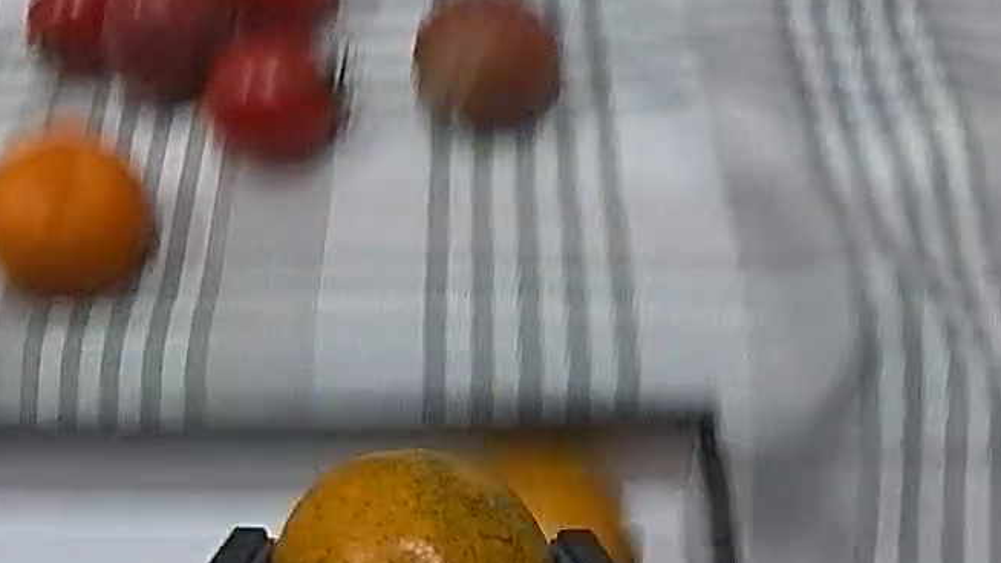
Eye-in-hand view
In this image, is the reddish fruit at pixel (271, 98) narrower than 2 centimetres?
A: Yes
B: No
B
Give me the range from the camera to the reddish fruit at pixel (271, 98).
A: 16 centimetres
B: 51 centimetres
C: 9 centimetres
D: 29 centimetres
D
